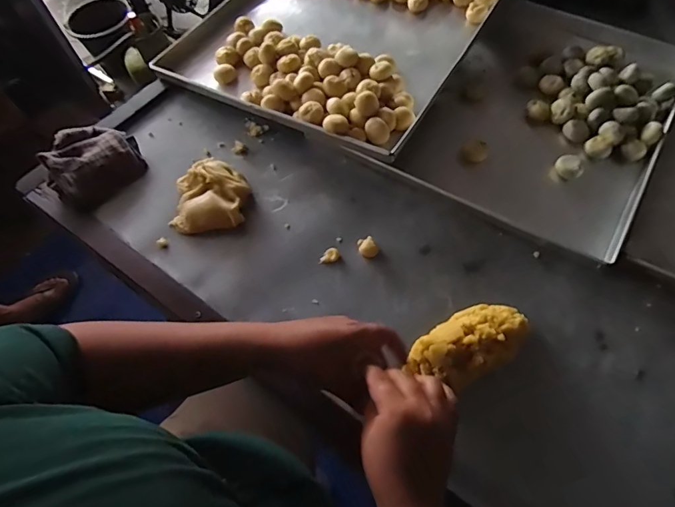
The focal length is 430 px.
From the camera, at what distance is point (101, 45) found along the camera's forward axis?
1.865 m

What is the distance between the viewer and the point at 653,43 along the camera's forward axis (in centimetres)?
78.2

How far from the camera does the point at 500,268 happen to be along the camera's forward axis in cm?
59.9

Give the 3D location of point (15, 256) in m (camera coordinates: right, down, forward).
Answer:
(-1.071, 0.009, 1.464)

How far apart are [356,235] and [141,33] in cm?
165.5

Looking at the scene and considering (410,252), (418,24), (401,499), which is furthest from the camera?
(418,24)

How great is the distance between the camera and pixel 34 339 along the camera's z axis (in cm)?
37.7

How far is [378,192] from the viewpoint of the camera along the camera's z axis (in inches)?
26.41

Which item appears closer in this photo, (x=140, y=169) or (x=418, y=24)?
(x=140, y=169)

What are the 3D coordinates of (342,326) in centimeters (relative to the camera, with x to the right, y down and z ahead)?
(0.6, 7.6, 45.5)

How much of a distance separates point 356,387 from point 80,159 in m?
0.557

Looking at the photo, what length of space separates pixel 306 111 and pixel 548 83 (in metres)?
0.427

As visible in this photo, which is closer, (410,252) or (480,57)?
(410,252)

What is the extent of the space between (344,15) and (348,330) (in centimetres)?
69.4

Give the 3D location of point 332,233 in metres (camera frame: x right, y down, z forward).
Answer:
(-0.008, -0.030, 0.644)

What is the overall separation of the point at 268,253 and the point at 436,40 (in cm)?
49.8

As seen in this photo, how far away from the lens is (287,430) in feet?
1.759

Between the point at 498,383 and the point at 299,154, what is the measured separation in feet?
1.508

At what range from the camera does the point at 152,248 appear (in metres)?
0.640

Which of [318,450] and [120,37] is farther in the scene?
[120,37]

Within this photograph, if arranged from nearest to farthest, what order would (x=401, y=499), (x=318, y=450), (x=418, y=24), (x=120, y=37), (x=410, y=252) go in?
(x=401, y=499), (x=318, y=450), (x=410, y=252), (x=418, y=24), (x=120, y=37)

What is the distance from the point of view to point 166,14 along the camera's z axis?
2.060 meters

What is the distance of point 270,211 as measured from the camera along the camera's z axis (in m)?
0.671
